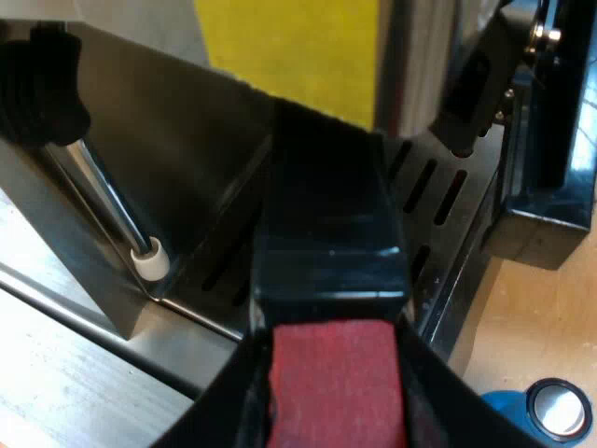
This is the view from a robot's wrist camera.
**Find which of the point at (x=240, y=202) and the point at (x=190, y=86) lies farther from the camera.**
point at (x=240, y=202)

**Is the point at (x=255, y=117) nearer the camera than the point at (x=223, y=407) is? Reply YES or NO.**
NO

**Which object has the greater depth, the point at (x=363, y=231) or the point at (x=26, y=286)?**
point at (x=26, y=286)

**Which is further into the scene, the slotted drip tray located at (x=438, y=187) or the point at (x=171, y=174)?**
slotted drip tray located at (x=438, y=187)

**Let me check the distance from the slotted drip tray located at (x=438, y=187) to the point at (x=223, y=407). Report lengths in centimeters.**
21.8

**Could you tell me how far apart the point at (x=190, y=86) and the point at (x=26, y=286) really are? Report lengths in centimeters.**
12.4

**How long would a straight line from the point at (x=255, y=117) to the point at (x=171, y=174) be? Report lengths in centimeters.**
6.6

